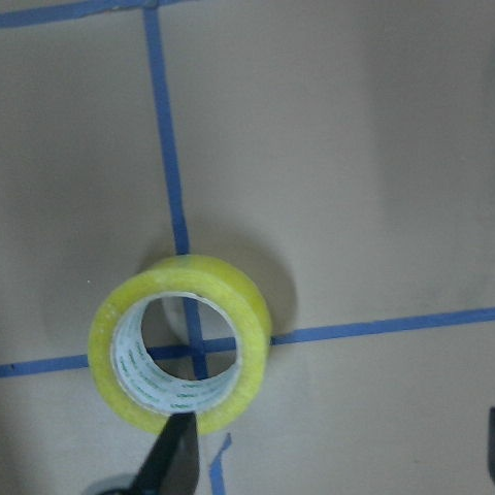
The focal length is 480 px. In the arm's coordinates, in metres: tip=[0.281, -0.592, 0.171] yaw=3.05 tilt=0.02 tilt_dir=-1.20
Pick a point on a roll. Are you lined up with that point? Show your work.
Roll: pixel (142, 394)
Going straight down, the gripper lands at: (326, 309)
Error right in the image ≈ -0.119 m
Error up in the image ≈ -0.045 m
Image right, in the arm's axes = (cos(yaw), sin(yaw)) = (cos(3.05), sin(3.05)) = (-0.996, 0.091)
Image up, in the arm's axes = (-sin(yaw), cos(yaw)) = (-0.091, -0.996)
Move = error right × image right + error up × image up = -0.119 × (-0.996, 0.091) + (-0.045) × (-0.091, -0.996) = (0.123, 0.034) m
New position = tip + move = (0.281, -0.592) + (0.123, 0.034) = (0.404, -0.558) m
Distance to move = √(0.123² + 0.034²) = 0.128 m
Lined up (within 0.02 m)? 0.128 ≥ 0.02, so no
